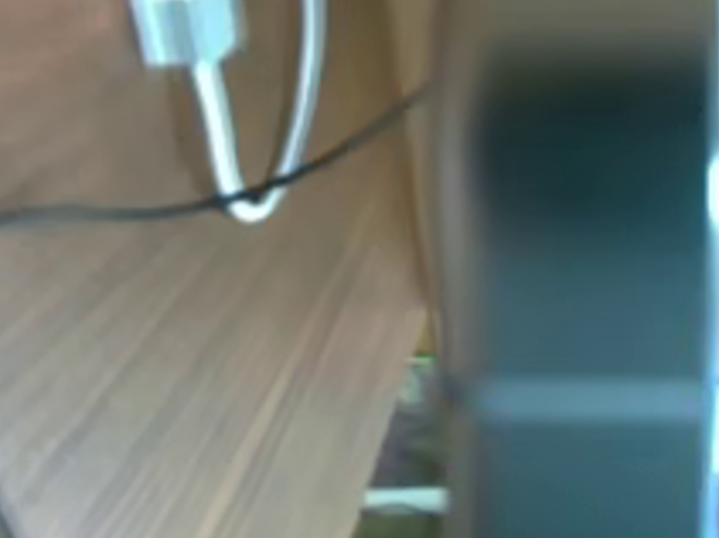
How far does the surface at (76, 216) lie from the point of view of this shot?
Depth: 17.0 inches.

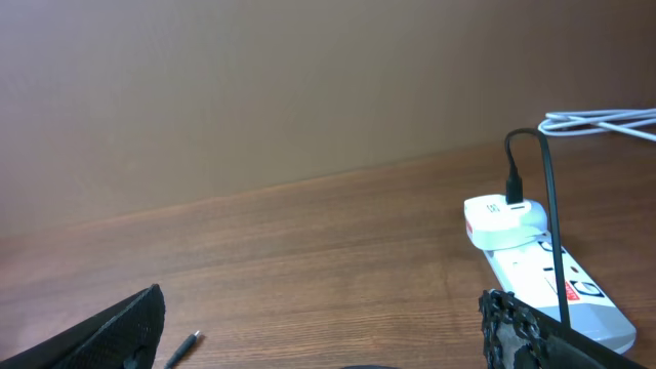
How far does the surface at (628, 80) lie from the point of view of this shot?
Depth: 21.2 inches.

